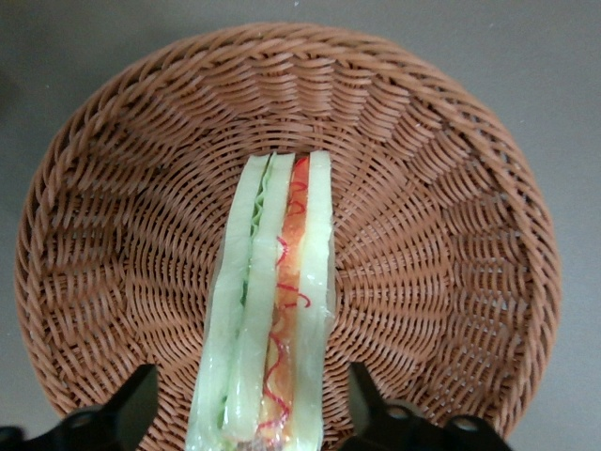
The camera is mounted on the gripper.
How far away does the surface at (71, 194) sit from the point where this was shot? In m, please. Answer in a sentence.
It's about 0.197 m away.
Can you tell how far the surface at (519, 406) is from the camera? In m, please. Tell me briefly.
0.200 m from the camera.
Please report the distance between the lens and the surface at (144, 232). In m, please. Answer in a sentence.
It's roughly 0.234 m from the lens.
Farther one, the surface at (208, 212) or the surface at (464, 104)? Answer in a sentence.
The surface at (208, 212) is farther.
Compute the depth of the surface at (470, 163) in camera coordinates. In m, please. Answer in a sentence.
The surface at (470, 163) sits about 0.187 m away.
